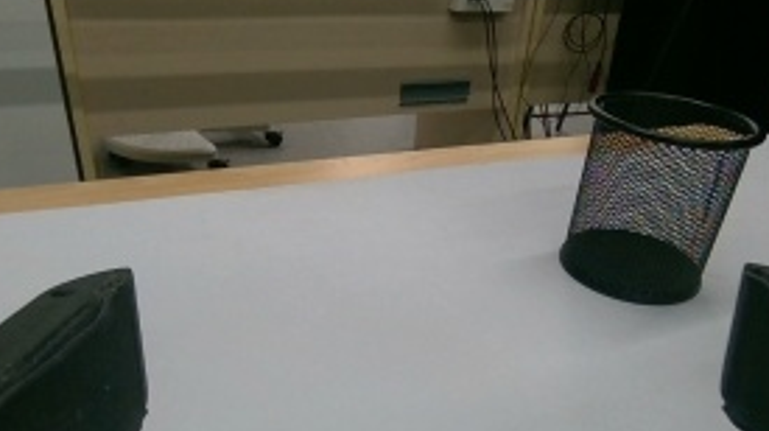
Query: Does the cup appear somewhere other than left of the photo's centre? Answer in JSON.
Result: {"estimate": "yes"}
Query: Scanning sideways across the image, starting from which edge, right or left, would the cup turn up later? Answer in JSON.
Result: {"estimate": "left"}
